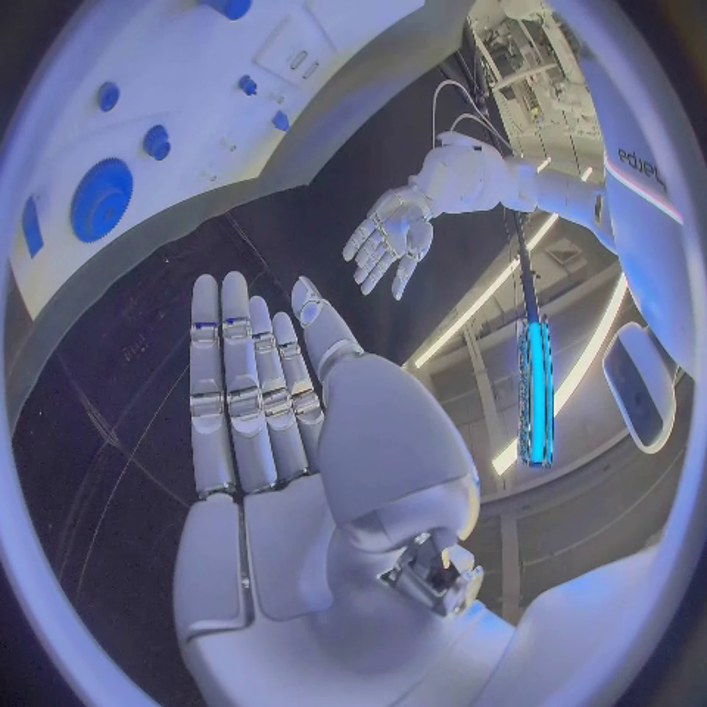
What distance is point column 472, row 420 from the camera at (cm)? 250cm
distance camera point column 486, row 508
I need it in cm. 118cm
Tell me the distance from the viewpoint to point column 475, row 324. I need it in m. 2.90m
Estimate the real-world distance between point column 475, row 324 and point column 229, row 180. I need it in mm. 3530mm
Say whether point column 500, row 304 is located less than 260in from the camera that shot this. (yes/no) yes
